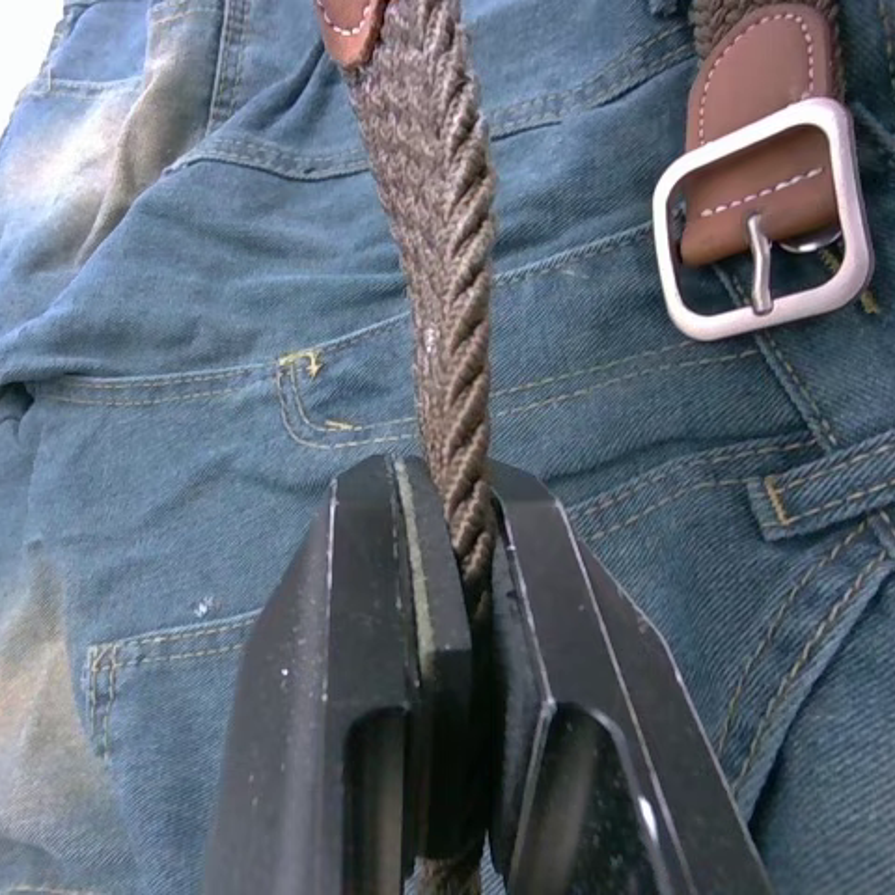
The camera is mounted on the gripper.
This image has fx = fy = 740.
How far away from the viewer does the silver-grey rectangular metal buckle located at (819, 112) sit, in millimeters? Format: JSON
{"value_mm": 143}
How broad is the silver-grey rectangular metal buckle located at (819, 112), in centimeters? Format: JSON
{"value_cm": 4.1}
